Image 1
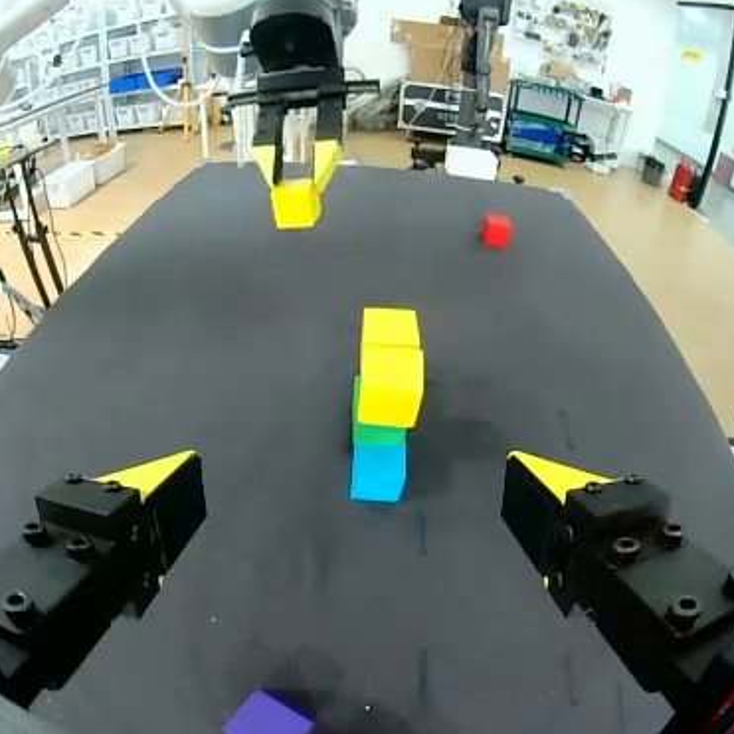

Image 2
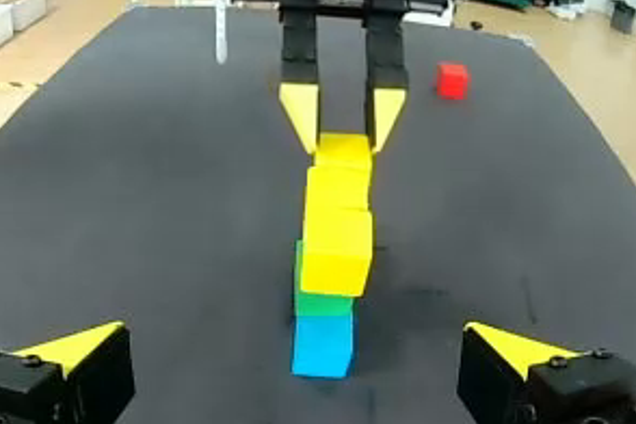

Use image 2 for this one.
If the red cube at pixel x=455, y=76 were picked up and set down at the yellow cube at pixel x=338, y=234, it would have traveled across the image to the left.
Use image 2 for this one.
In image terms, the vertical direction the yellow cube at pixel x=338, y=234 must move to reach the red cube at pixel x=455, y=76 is up.
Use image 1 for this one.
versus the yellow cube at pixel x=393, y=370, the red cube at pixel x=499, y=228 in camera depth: farther
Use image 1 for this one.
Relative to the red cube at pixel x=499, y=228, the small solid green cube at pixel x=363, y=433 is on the left in the image.
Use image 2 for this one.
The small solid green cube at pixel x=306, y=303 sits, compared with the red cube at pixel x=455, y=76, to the left in the photo.
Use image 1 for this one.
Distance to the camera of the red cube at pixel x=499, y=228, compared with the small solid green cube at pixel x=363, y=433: farther.
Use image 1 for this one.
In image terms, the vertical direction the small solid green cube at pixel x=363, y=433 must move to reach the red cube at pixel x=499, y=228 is up.
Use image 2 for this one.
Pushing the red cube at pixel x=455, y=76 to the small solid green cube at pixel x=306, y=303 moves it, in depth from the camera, closer
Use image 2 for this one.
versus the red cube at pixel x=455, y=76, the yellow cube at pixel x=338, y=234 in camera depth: closer
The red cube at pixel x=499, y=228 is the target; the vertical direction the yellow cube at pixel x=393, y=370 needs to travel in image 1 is up.
